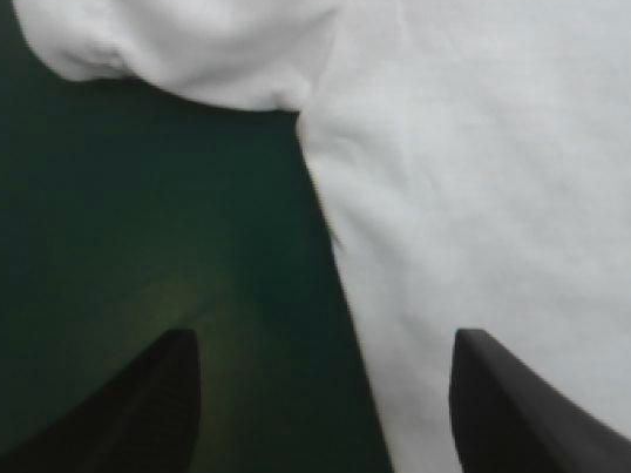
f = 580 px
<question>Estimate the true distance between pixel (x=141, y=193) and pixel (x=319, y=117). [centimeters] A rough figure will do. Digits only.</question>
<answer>5</answer>
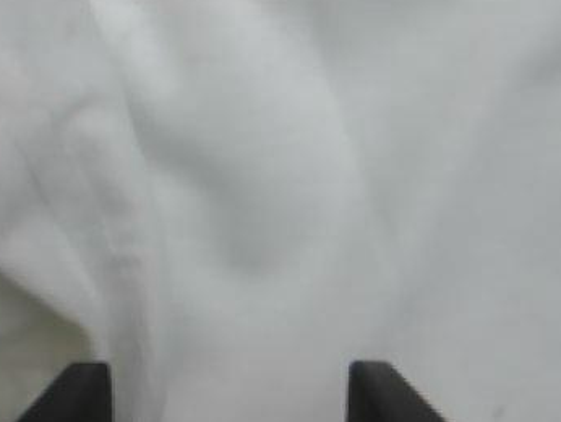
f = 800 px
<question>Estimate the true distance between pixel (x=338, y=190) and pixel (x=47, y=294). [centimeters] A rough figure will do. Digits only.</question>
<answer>6</answer>
